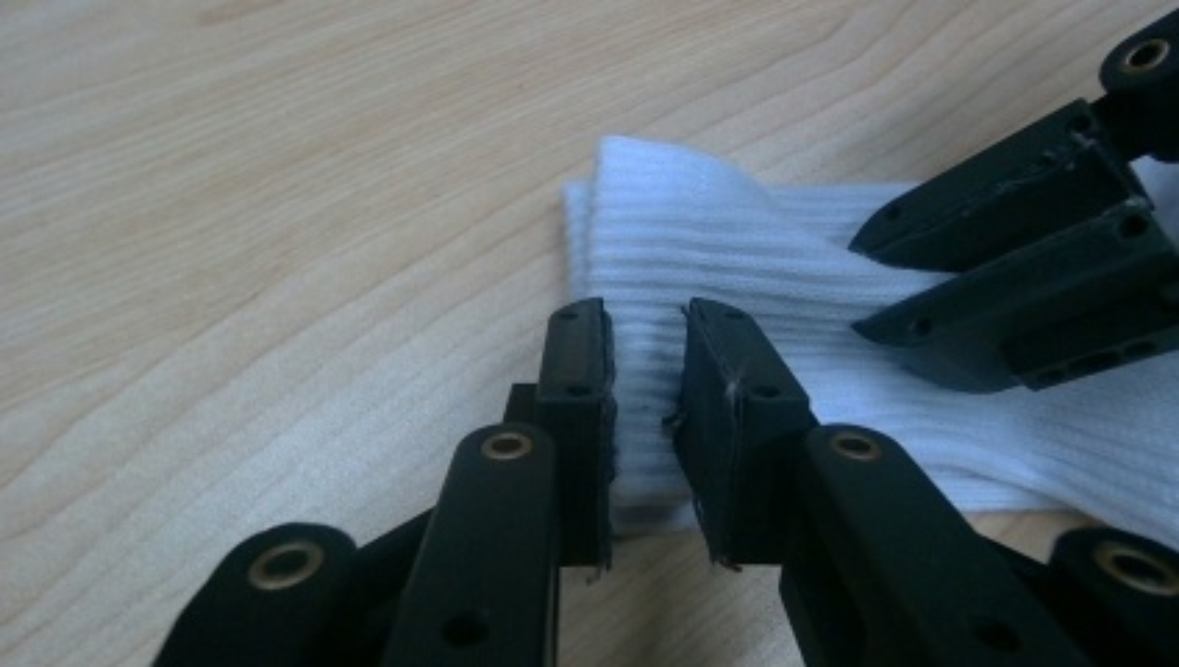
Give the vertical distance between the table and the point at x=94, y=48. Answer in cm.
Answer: 0.0 centimetres
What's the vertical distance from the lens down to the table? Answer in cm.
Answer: 11.4 centimetres
